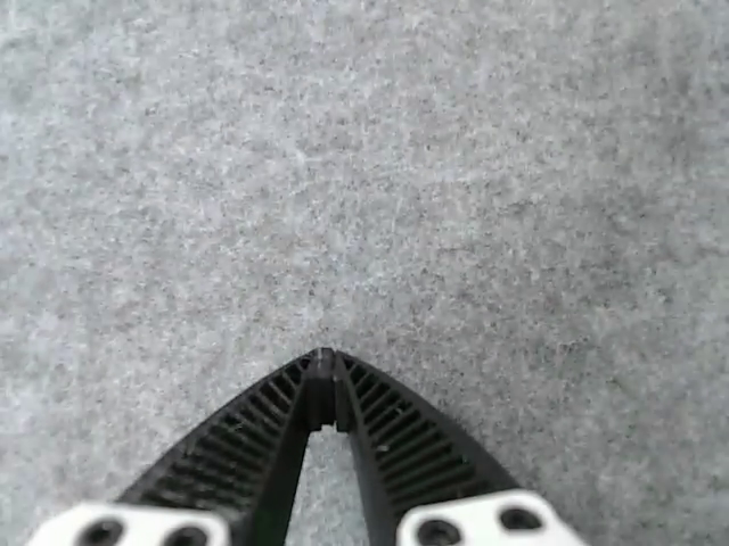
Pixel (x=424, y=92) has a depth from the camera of 14 centimeters.
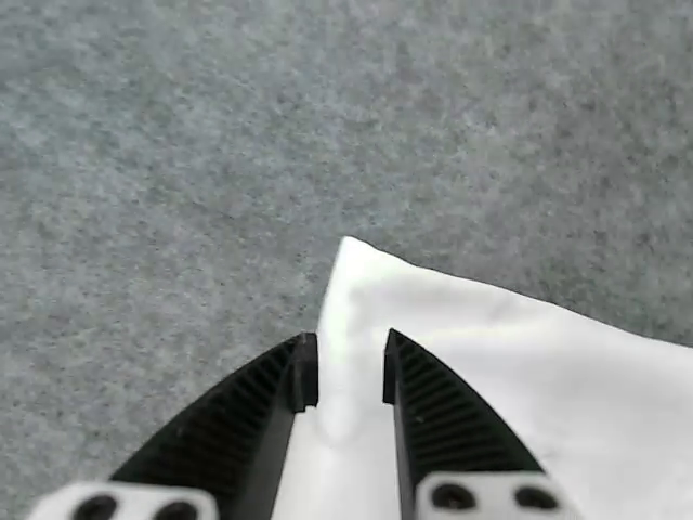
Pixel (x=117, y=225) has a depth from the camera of 17 centimeters.
